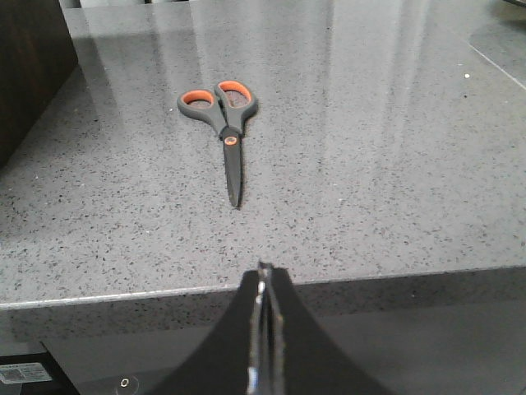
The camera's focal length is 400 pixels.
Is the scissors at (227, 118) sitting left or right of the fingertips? left
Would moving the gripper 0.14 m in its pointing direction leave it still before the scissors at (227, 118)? Yes.
